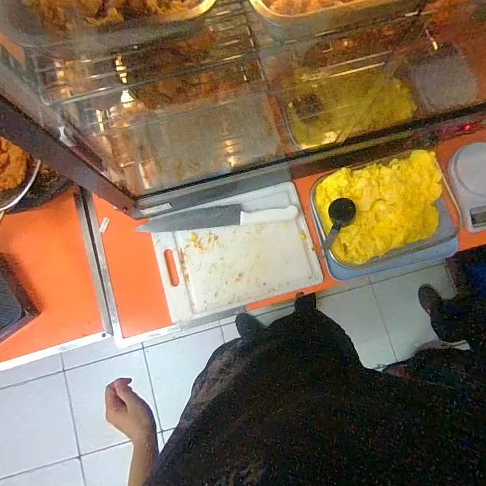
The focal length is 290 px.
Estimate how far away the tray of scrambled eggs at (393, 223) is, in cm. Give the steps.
Opposite edges: (314, 218), (444, 187)
Physical size ≈ 29.5 cm
Size in pixels = sqrt((444 - 314)^2 + (218 - 187)^2) = 134 px
Distance = focal length * physical size / size in pixels = 290 * 29.5 / 134 = 63.8 cm
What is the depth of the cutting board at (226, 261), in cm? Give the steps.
Opposite edges: (160, 275), (309, 233)
Physical size ≈ 35.1 cm
Size in pixels = sqrt((309 - 160)^2 + (275 - 233)^2) = 155 px
Distance = focal length * physical size / size in pixels = 290 * 35.1 / 155 = 65.7 cm
